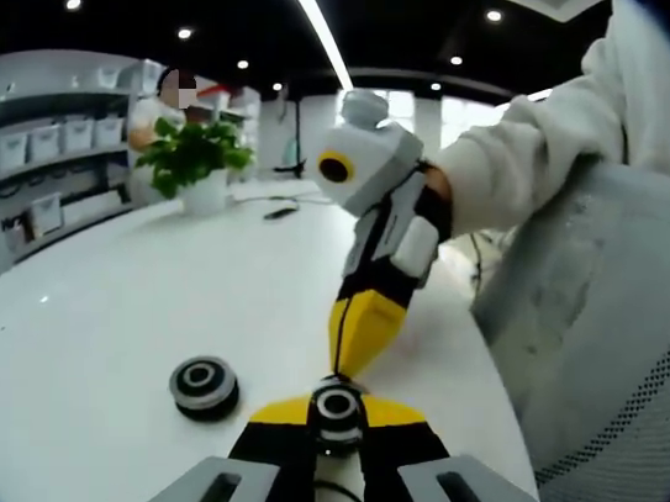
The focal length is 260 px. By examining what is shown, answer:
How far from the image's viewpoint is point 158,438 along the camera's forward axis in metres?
0.093

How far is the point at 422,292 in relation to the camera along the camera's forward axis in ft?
0.882

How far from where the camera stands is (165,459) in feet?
0.270

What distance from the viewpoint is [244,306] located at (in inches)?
9.33

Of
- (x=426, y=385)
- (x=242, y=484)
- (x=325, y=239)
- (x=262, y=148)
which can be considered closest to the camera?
(x=242, y=484)

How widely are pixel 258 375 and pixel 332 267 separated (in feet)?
0.638

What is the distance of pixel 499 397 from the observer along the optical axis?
12.8 cm

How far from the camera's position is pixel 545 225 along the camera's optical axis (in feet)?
0.623

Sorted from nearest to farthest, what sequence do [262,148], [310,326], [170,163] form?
[310,326], [170,163], [262,148]

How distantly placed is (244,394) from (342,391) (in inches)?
2.52

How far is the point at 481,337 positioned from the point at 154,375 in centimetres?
26.2

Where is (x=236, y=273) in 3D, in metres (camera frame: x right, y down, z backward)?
(-0.123, 0.026, -0.309)

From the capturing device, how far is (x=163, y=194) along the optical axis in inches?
24.82

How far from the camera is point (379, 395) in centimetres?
14.1

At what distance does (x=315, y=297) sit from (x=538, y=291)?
216mm

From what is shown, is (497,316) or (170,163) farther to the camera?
(170,163)

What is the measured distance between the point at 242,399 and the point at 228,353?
4.7cm

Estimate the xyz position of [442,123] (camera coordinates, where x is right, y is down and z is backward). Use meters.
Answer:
(2.174, -2.645, -4.609)

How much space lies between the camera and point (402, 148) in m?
0.165

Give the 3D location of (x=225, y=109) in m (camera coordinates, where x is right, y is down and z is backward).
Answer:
(-1.537, -2.061, -3.117)

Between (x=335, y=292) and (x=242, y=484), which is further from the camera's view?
(x=335, y=292)

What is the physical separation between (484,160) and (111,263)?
556 millimetres

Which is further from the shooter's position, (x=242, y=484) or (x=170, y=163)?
(x=170, y=163)
